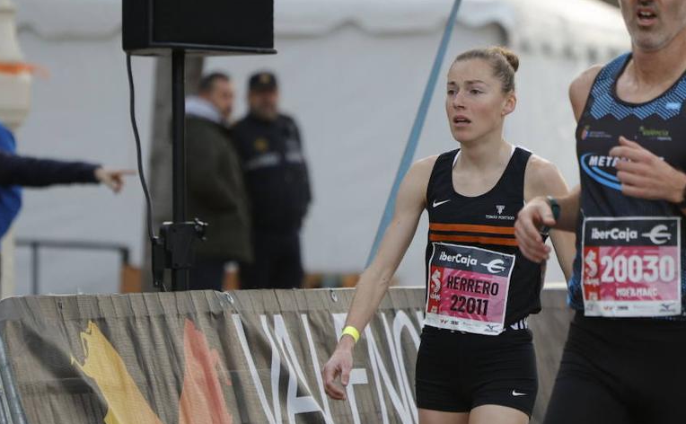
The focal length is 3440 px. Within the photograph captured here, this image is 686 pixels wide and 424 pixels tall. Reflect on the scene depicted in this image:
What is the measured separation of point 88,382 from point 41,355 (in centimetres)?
24

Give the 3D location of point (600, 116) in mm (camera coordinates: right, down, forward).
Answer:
(727, -270, 9712)

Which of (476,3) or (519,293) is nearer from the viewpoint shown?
(519,293)

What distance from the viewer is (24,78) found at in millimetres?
24329

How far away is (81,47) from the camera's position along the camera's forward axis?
32.8 metres

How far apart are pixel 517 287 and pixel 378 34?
64.0 feet

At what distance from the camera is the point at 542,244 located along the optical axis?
9388 mm

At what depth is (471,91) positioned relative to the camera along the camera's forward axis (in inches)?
480

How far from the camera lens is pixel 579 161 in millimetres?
9853

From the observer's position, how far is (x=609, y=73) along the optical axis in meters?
9.93

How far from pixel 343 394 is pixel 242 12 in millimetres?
2802

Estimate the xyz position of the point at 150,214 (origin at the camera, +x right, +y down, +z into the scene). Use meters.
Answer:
(-0.75, 0.01, 13.37)

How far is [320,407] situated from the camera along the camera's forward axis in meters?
13.4

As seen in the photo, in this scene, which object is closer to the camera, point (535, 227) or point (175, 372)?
point (535, 227)

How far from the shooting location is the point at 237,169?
23963 millimetres

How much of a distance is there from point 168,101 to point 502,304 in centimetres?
1925

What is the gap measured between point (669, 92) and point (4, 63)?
1508 cm

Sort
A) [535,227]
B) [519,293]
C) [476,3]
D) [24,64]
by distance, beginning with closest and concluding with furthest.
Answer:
[535,227]
[519,293]
[24,64]
[476,3]

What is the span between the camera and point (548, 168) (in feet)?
39.3

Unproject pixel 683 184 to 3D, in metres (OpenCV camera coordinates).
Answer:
(0.91, -0.07, 9.14)

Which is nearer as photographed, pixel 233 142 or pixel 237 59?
pixel 233 142

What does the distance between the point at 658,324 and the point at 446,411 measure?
2.14 metres

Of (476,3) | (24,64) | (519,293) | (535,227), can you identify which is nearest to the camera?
(535,227)
